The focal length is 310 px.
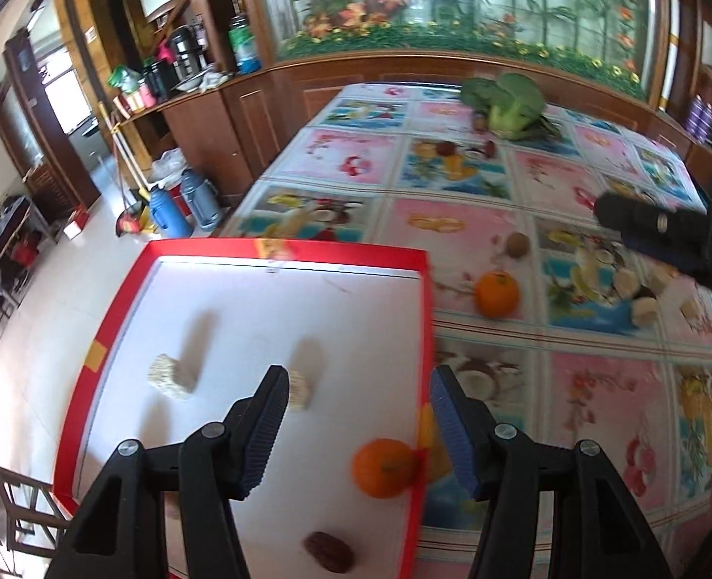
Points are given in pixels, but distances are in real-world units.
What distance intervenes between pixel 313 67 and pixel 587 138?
110.3cm

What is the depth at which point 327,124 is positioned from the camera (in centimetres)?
41.6

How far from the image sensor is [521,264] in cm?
23.2

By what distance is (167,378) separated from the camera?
0.16 meters

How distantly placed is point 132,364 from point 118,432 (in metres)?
0.06

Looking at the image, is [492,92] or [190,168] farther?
[190,168]

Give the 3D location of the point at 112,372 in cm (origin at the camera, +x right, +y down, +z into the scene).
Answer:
(-20.7, 6.9, 19.1)

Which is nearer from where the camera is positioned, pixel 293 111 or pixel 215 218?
pixel 293 111

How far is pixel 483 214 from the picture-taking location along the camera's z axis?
27.2cm

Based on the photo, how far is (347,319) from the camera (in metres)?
0.21

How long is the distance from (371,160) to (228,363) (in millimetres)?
281

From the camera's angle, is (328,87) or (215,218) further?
(215,218)

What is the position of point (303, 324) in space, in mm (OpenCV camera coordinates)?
(-37, 25, 213)

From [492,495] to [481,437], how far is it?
0.69 inches

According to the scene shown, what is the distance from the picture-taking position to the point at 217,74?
1.00 meters

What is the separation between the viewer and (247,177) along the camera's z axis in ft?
4.64

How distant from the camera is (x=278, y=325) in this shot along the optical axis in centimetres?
21.3
